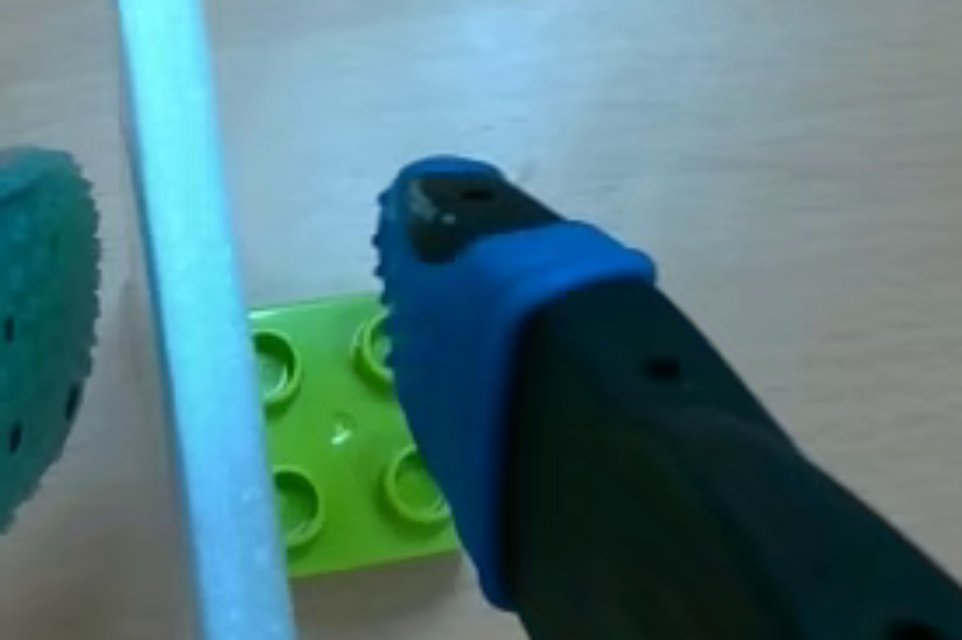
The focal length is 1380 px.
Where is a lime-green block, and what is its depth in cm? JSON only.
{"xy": [355, 491], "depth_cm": 17.0}
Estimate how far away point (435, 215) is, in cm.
11.0
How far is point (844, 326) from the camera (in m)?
0.204
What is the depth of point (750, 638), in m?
0.068
